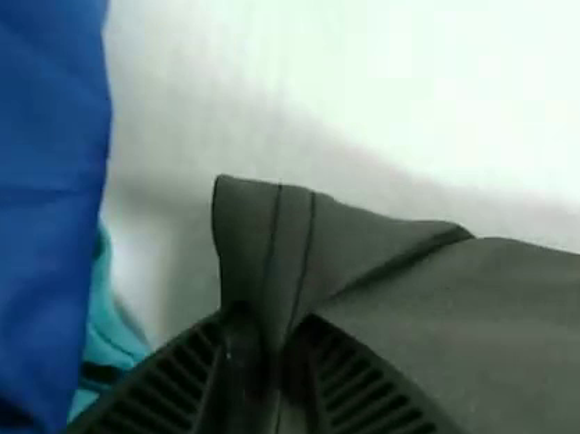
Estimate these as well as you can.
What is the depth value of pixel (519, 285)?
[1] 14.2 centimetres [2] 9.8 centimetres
[1]
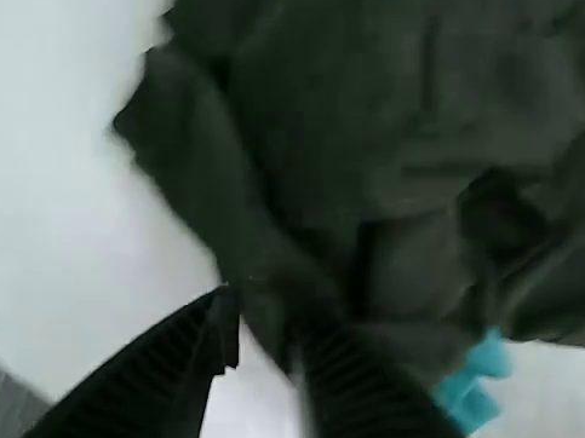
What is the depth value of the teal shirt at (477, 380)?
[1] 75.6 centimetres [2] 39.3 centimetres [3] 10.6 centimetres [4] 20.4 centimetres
[4]
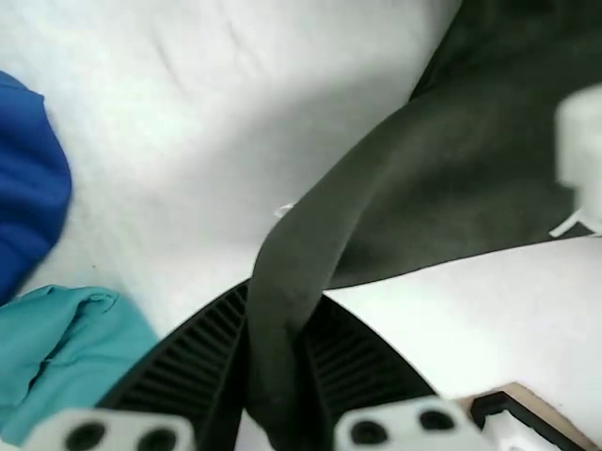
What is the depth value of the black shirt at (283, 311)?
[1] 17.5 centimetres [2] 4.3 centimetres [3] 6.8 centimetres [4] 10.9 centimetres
[4]
